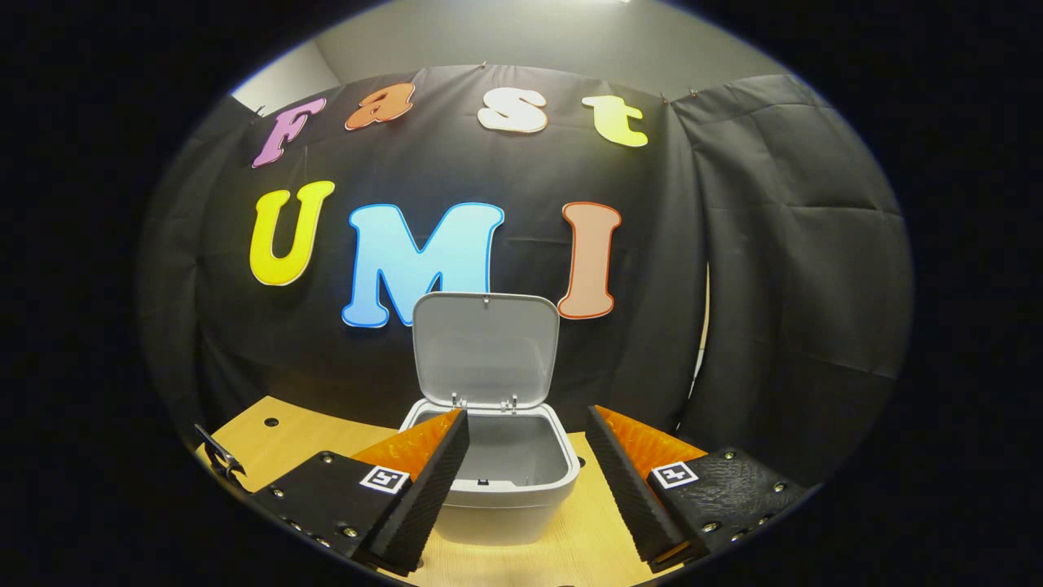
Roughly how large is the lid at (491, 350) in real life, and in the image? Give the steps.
Actual span ≈ 19.1 cm
Edge pixels: (414, 348), (555, 352)
Apparent span = √((555 − 414)² + (352 − 348)²) = 141 px
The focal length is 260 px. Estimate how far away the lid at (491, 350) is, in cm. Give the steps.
Distance from the camera = focal length × actual span / apparent span = 260 × 19.1 / 141 = 35.2 cm
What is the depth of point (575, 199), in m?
0.56
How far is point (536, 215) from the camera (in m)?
0.54
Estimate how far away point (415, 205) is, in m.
0.50
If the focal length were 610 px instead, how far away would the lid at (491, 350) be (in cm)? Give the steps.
Distance from the camera = focal length × actual span / apparent span = 610 × 19.1 / 141 = 82.6 cm
